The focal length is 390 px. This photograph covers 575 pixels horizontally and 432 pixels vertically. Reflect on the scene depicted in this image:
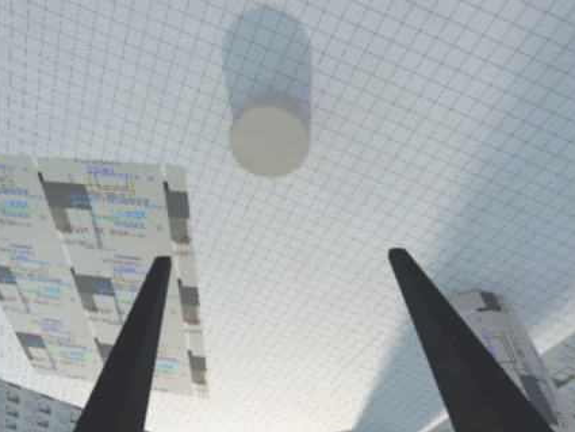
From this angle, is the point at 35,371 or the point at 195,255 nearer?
the point at 195,255

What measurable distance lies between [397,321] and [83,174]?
0.903 feet

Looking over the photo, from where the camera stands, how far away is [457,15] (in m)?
0.20

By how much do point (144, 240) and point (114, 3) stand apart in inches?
6.98

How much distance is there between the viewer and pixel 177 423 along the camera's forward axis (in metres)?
0.48

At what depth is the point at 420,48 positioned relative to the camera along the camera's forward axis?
0.678 ft

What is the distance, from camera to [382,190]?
26.3 centimetres

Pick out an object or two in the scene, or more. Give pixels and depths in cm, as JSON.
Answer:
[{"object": "cylinder", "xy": [269, 136], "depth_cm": 21.9}]

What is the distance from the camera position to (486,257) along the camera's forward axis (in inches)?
11.55

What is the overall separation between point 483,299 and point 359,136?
155 mm

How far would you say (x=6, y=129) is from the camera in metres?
0.25

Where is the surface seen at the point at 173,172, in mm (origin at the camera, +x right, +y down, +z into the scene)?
(-81, -31, 263)

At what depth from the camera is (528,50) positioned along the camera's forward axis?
20.6 centimetres

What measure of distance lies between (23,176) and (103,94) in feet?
0.35

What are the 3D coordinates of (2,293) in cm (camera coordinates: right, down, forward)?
(-28.1, 7.5, 36.0)

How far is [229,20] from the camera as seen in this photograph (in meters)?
0.20
